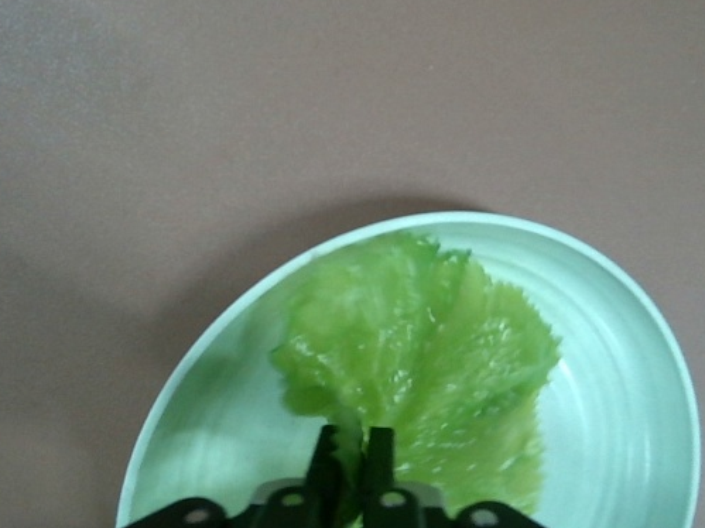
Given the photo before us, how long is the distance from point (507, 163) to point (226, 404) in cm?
12.1

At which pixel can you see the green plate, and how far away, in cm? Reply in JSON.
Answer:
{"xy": [628, 364], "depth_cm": 19.1}

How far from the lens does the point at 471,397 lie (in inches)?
6.24

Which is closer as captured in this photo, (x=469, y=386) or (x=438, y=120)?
(x=469, y=386)

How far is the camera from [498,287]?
0.537 feet

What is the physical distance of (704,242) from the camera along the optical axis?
8.23 inches

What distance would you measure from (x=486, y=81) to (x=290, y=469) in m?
0.143

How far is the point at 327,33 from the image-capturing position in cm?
17.0

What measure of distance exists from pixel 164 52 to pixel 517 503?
0.173m

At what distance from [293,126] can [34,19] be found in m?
0.073

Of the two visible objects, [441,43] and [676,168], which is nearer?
[441,43]

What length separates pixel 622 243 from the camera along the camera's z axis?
0.201 m

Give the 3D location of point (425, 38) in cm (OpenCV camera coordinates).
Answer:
(2.4, -7.3, 17.6)

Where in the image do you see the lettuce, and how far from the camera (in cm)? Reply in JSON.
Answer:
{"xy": [421, 353], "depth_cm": 15.5}

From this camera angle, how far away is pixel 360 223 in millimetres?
179

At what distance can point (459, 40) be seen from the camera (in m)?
0.179

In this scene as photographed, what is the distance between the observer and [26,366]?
0.164 metres

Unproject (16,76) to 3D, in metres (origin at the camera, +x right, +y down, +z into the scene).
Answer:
(-0.091, -0.051, 0.155)

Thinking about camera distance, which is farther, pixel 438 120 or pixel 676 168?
pixel 676 168
